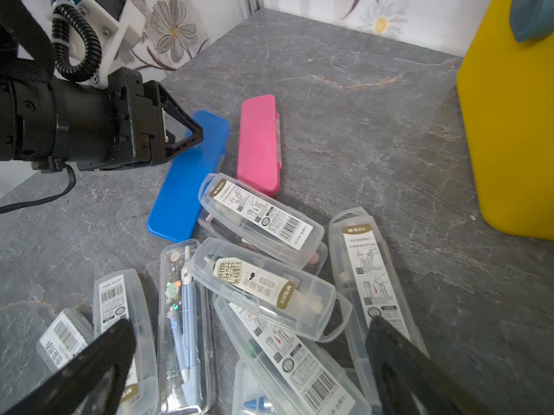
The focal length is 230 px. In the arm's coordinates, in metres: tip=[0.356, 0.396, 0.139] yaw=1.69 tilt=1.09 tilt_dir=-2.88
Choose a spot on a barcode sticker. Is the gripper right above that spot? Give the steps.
Barcode sticker: at (315, 386)
Going straight down, the gripper lands at: (277, 352)
Offset right in the picture ≈ 0.022 m
Offset up in the picture ≈ -0.018 m
Picture right, in the arm's axes = (cos(yaw), sin(yaw)) = (cos(1.69), sin(1.69)) = (-0.119, 0.993)
Picture up, in the arm's axes = (-sin(yaw), cos(yaw)) = (-0.993, -0.119)
Move = offset right · picture right + offset up · picture up = 0.022 · (-0.119, 0.993) + (-0.018) · (-0.993, -0.119) = (0.015, 0.024) m
Goal = tip + move = (0.356, 0.396) + (0.015, 0.024) = (0.371, 0.420) m
Distance to move = √(0.015² + 0.024²) = 0.028 m
Lined up (within 0.02 m)? 0.028 ≥ 0.02, so no
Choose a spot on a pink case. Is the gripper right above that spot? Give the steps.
Pink case: at (260, 165)
Going straight down, the gripper lands at: (277, 352)
Offset right in the picture ≈ -0.010 m
Offset up in the picture ≈ 0.183 m
Picture right, in the arm's axes = (cos(yaw), sin(yaw)) = (cos(1.69), sin(1.69)) = (-0.119, 0.993)
Picture up, in the arm's axes = (-sin(yaw), cos(yaw)) = (-0.993, -0.119)
Move = offset right · picture right + offset up · picture up = -0.010 · (-0.119, 0.993) + 0.183 · (-0.993, -0.119) = (-0.181, -0.032) m
Goal = tip + move = (0.356, 0.396) + (-0.181, -0.032) = (0.175, 0.364) m
Distance to move = √((-0.181)² + (-0.032)²) = 0.184 m
Lined up (within 0.02 m)? 0.184 ≥ 0.02, so no
